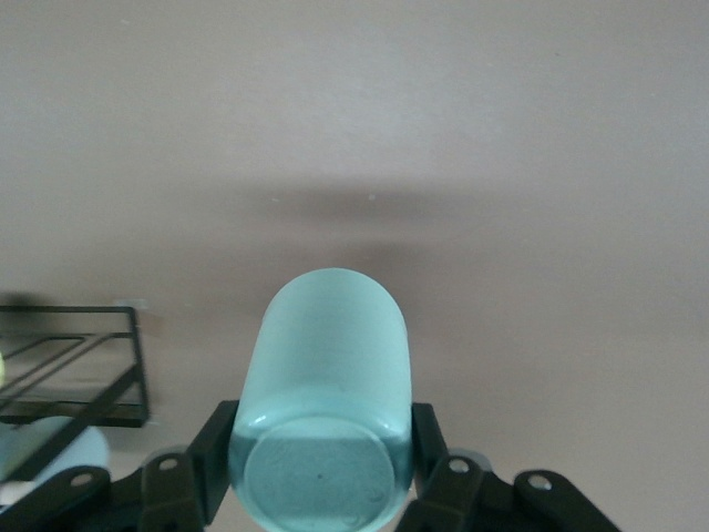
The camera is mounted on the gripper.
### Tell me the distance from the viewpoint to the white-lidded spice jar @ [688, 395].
I can't tell, because I don't see any white-lidded spice jar.

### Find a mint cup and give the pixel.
[324, 399]

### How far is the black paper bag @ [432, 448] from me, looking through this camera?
I can't spot any black paper bag.

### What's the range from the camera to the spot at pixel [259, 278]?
16.3 in

